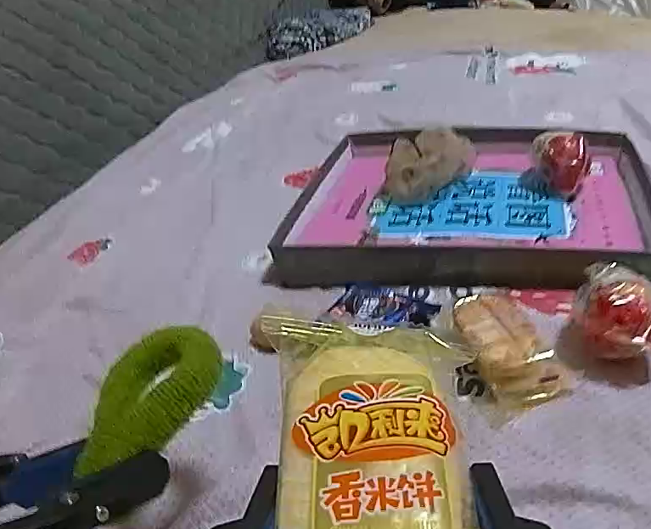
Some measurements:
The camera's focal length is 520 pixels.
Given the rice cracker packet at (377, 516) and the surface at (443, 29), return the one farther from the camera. The surface at (443, 29)
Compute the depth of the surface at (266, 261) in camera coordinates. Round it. Around 45 cm
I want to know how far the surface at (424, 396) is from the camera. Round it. Around 11 cm
